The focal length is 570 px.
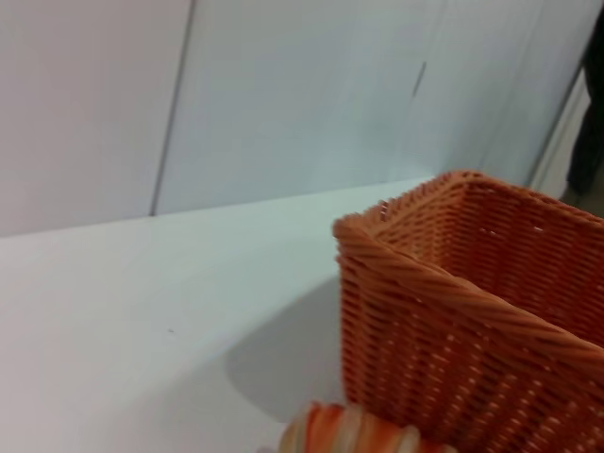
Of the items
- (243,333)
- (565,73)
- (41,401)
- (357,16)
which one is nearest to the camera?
(41,401)

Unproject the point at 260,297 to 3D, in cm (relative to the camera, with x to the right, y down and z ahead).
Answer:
(-2.7, 5.3, 44.0)

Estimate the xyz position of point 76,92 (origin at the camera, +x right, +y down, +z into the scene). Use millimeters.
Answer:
(-144, -90, 382)

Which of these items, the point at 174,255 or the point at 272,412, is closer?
the point at 272,412

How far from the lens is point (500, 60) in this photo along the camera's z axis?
89.5 cm

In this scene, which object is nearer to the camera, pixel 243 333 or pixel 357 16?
pixel 243 333

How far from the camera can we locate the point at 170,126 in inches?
17.95

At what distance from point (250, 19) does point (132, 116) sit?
12.1 centimetres

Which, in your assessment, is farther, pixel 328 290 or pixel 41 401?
pixel 328 290

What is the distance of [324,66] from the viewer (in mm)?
562

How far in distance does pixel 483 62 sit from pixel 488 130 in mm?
181

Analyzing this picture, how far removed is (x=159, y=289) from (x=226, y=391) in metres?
0.107

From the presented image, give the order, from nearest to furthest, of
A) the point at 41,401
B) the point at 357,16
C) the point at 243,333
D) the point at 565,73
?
the point at 41,401
the point at 243,333
the point at 357,16
the point at 565,73

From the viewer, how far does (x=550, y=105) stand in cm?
119.8

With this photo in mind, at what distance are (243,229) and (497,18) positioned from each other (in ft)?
1.700

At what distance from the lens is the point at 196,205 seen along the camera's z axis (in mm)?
534

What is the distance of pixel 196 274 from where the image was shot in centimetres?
44.4

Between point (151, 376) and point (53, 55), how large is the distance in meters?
0.204

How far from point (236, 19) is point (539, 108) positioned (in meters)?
0.889

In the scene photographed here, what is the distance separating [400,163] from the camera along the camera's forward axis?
81.0cm

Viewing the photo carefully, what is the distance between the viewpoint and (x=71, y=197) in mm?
425

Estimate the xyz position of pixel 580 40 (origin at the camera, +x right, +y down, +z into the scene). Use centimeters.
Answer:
(56.0, -37.2, 114.0)

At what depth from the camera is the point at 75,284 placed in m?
0.386
